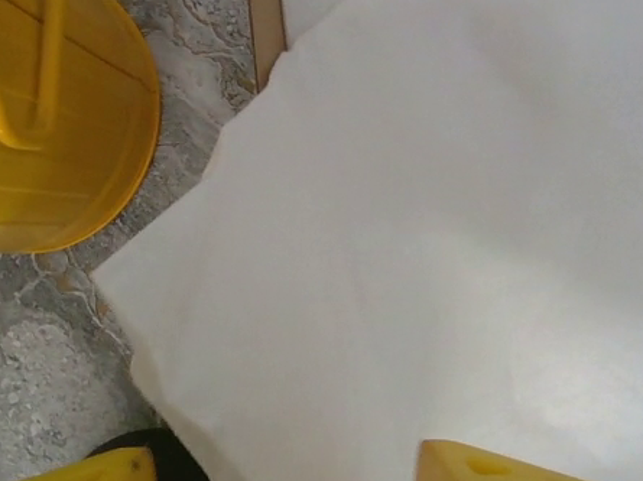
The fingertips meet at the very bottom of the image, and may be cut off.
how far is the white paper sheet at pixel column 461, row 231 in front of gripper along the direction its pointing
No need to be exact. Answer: Still 6 centimeters.
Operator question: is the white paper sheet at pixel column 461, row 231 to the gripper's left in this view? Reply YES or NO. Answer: NO
